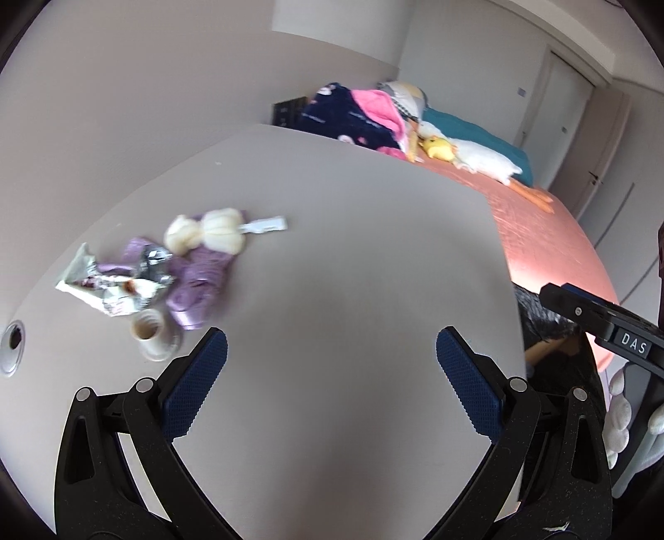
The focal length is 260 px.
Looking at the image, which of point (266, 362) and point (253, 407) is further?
point (266, 362)

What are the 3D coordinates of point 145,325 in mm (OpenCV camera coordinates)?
(-124, 40, 133)

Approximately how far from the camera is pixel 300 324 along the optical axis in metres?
0.182

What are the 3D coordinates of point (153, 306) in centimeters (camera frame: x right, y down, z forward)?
(-12.3, 2.9, 14.2)

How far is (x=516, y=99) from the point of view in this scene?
6.093ft

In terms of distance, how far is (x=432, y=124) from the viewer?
1536 mm

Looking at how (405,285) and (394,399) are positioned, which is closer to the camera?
(394,399)

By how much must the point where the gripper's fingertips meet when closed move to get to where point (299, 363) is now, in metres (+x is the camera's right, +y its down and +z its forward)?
(-0.023, 0.031, 0.030)

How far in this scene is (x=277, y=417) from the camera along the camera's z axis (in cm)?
13.3

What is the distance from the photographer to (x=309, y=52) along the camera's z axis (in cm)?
50.5

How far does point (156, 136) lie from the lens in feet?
0.837

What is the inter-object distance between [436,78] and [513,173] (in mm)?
1519

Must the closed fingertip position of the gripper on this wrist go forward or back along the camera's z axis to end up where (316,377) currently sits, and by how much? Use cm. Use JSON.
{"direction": "forward", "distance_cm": 2.6}

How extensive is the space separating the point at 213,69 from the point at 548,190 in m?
4.205

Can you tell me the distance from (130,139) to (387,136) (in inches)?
21.28

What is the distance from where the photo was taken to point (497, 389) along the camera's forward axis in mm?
61

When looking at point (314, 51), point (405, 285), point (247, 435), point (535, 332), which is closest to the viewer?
point (247, 435)

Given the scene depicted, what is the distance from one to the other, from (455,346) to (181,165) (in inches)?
15.93

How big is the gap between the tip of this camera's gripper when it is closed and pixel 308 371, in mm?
48

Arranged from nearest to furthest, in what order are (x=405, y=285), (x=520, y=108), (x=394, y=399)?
1. (x=394, y=399)
2. (x=405, y=285)
3. (x=520, y=108)

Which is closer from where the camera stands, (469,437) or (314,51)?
(469,437)

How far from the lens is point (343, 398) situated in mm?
149

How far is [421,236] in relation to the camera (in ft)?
0.936

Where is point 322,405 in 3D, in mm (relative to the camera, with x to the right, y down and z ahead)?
(-7, 89, 144)

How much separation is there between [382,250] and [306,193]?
120 mm

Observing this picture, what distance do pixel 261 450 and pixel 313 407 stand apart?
0.043 m

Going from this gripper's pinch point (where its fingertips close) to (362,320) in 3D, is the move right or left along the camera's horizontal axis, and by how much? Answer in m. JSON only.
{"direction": "right", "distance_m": 0.023}
